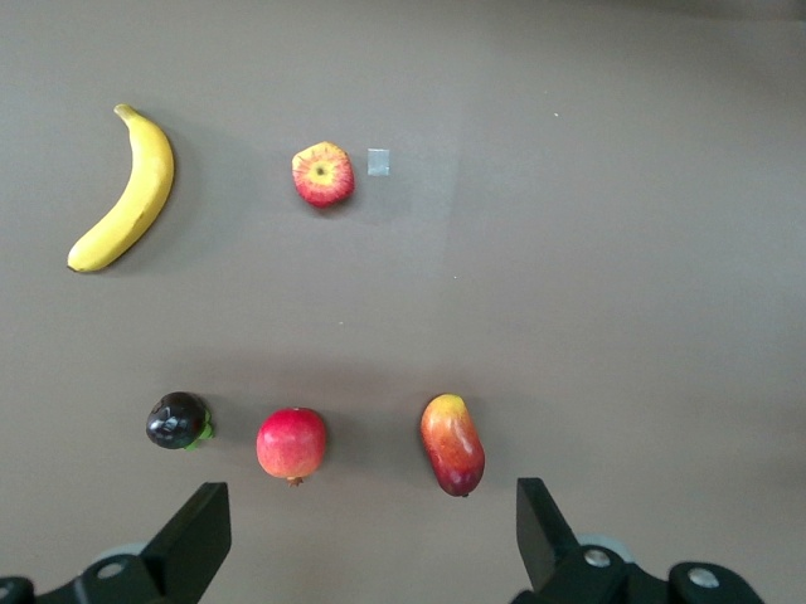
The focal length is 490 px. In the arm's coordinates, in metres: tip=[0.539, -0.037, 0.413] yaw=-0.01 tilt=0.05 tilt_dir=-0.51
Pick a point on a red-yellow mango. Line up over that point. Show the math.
Red-yellow mango: at (452, 443)
Spot straight below the gripper: (382, 320)
Gap right in the image ≈ 0.077 m
Gap up in the image ≈ -0.136 m
Image right, in the arm's axes = (cos(yaw), sin(yaw)) = (cos(-0.01), sin(-0.01)) = (1.000, -0.010)
Image up, in the arm's axes = (-sin(yaw), cos(yaw)) = (0.010, 1.000)
Move = gap right × image right + gap up × image up = 0.077 × (1.000, -0.010) + (-0.136) × (0.010, 1.000) = (0.076, -0.137) m
Goal = tip + move = (0.539, -0.037) + (0.076, -0.137) = (0.615, -0.174) m
Length of the move = √(0.076² + (-0.137)²) = 0.157 m
Lined up before the move (within 0.02 m)? 0.157 ≥ 0.02, so no
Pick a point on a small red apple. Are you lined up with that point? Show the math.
Small red apple: at (323, 174)
Spot straight below the gripper: (382, 320)
Gap right in the image ≈ -0.057 m
Gap up in the image ≈ 0.162 m
Image right, in the arm's axes = (cos(yaw), sin(yaw)) = (cos(-0.01), sin(-0.01)) = (1.000, -0.010)
Image up, in the arm's axes = (-sin(yaw), cos(yaw)) = (0.010, 1.000)
Move = gap right × image right + gap up × image up = -0.057 × (1.000, -0.010) + 0.162 × (0.010, 1.000) = (-0.055, 0.163) m
Goal = tip + move = (0.539, -0.037) + (-0.055, 0.163) = (0.484, 0.126) m
Length of the move = √((-0.055)² + 0.163²) = 0.172 m
Lined up (within 0.02 m)? 0.172 ≥ 0.02, so no
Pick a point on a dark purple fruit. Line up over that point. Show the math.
Dark purple fruit: at (176, 420)
Spot straight below the gripper: (382, 320)
Gap right in the image ≈ -0.225 m
Gap up in the image ≈ -0.096 m
Image right, in the arm's axes = (cos(yaw), sin(yaw)) = (cos(-0.01), sin(-0.01)) = (1.000, -0.010)
Image up, in the arm's axes = (-sin(yaw), cos(yaw)) = (0.010, 1.000)
Move = gap right × image right + gap up × image up = -0.225 × (1.000, -0.010) + (-0.096) × (0.010, 1.000) = (-0.226, -0.094) m
Goal = tip + move = (0.539, -0.037) + (-0.226, -0.094) = (0.313, -0.131) m
Length of the move = √((-0.226)² + (-0.094)²) = 0.245 m
Lined up before the move (within 0.02 m)? 0.245 ≥ 0.02, so no
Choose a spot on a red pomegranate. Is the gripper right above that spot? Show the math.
Red pomegranate: at (291, 443)
Spot straight below the gripper: (382, 320)
Gap right in the image ≈ -0.100 m
Gap up in the image ≈ -0.122 m
Image right, in the arm's axes = (cos(yaw), sin(yaw)) = (cos(-0.01), sin(-0.01)) = (1.000, -0.010)
Image up, in the arm's axes = (-sin(yaw), cos(yaw)) = (0.010, 1.000)
Move = gap right × image right + gap up × image up = -0.100 × (1.000, -0.010) + (-0.122) × (0.010, 1.000) = (-0.101, -0.121) m
Goal = tip + move = (0.539, -0.037) + (-0.101, -0.121) = (0.438, -0.158) m
Length of the move = √((-0.101)² + (-0.121)²) = 0.158 m
Lined up (within 0.02 m)? 0.158 ≥ 0.02, so no
